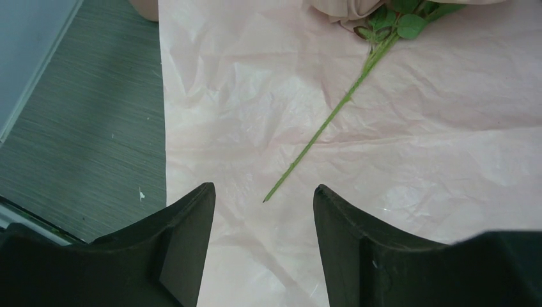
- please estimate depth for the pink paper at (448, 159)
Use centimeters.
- 34 cm
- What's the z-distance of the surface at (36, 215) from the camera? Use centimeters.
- 46 cm
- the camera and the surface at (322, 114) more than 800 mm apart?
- no
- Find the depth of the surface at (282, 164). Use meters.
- 0.39 m
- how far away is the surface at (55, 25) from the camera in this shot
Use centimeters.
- 56 cm
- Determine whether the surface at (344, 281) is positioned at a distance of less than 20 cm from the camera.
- yes
